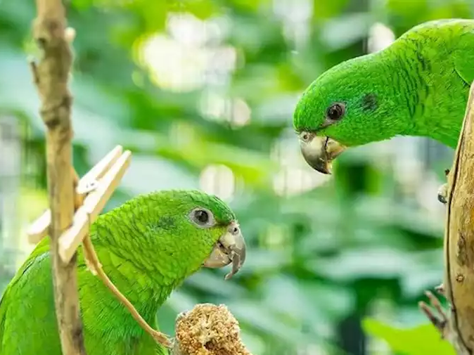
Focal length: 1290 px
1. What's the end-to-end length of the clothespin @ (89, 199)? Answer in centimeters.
7.1
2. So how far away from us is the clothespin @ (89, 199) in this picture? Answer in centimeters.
69.4
